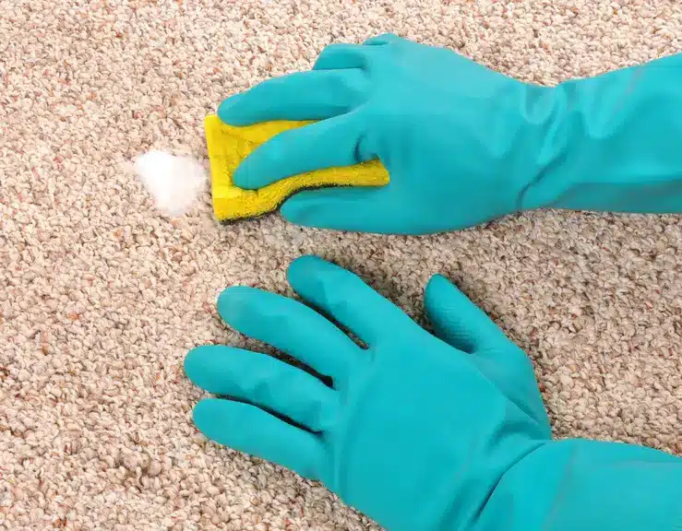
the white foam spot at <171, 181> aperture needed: 41 mm
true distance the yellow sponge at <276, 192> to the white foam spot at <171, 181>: 64 mm
